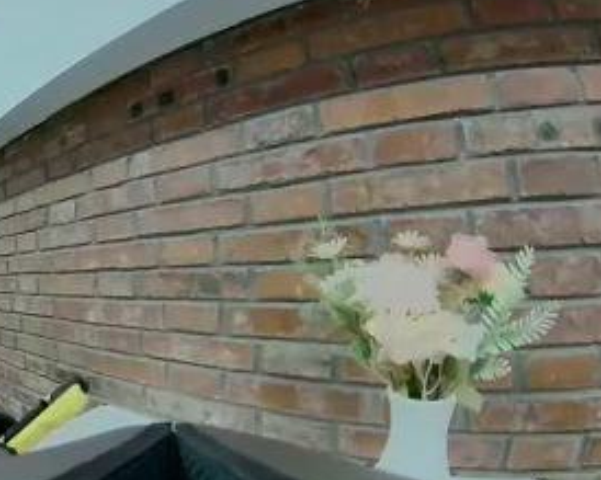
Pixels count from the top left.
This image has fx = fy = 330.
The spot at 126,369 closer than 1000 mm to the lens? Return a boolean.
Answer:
True
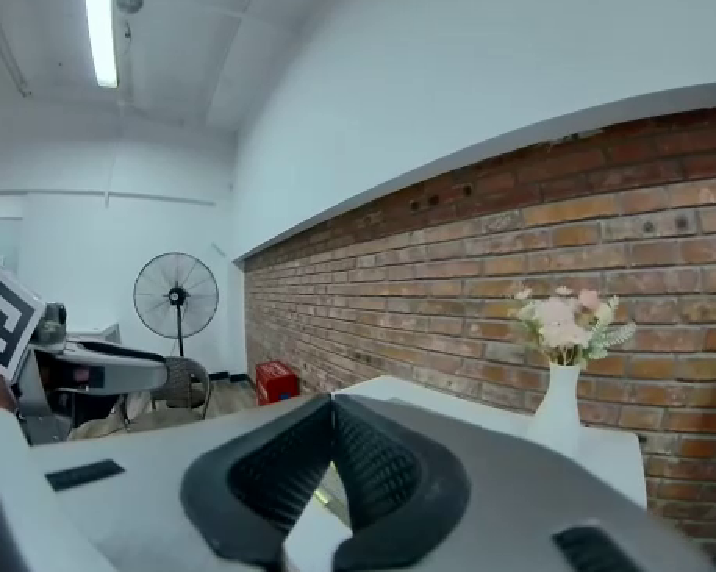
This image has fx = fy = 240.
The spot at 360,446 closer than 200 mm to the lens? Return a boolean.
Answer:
True
